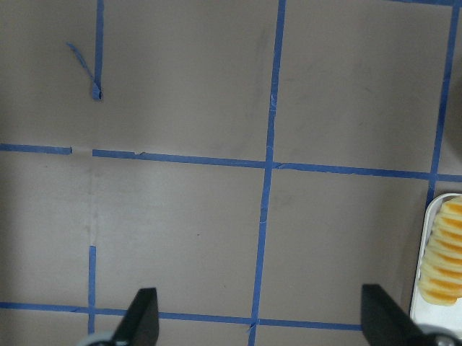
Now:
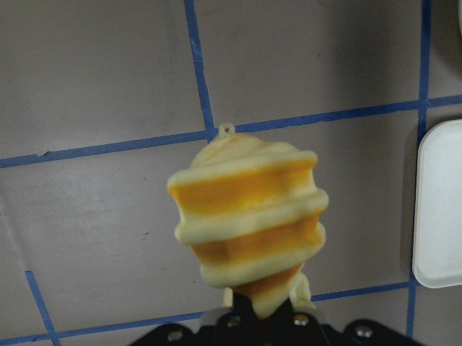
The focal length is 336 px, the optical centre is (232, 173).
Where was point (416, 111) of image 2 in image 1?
[427, 181]
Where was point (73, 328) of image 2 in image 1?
[110, 307]
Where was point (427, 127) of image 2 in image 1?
[435, 195]
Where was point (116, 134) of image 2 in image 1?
[198, 150]
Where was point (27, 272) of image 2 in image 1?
[91, 247]
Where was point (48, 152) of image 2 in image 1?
[143, 152]
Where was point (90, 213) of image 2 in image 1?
[159, 208]
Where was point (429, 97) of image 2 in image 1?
[438, 173]
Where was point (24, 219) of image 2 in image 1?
[106, 201]
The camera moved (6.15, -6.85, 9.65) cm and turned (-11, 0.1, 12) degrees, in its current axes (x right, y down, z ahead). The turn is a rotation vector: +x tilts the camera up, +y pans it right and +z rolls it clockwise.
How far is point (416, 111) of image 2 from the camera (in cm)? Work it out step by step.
Match in image 1: (427, 181)
Lens distortion: small
With the camera's turn undone = (427, 181) rotated by (11, -0.1, -12) degrees = (422, 74)
Disparity in y = 74 − 111 = -37 px
Pixels from centre = 74 − 173 = -99 px
Depth = (focal length × move down − pixels from centre × move ahead) / disparity = (336 × (-6.85) − (-99) × 9.65) / (-37) = (-2301.6 − (-955.35)) / (-37) = -1346.25 / (-37) = 36.4 cm
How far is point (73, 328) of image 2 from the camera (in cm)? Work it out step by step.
Match in image 1: (110, 307)
Lens distortion: small
With the camera's turn undone = (110, 307) rotated by (11, -0.1, -12) degrees = (139, 258)
Disparity in y = 258 − 328 = -70 px
Pixels from centre = 258 − 173 = 85 px
Depth = (focal length × move down − pixels from centre × move ahead) / disparity = (336 × (-6.85) − 85 × 9.65) / (-70) = (-2301.6 − 820.25) / (-70) = -3121.85 / (-70) = 44.6 cm
